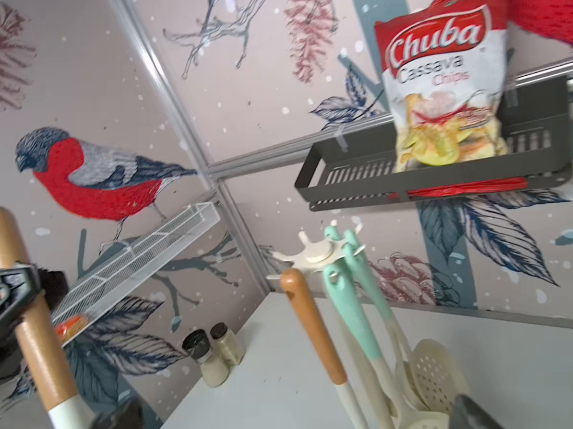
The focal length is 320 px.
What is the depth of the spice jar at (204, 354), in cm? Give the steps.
Physical span: about 14.1 cm
Edges: (190, 333), (222, 382)
Apparent span = sqrt((222 - 190)^2 + (382 - 333)^2) = 59 px
Depth = focal length * physical span / apparent span = 320 * 14.1 / 59 = 76.5 cm
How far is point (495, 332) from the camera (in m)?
0.623
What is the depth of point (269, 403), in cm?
70.2
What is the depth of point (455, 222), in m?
0.662
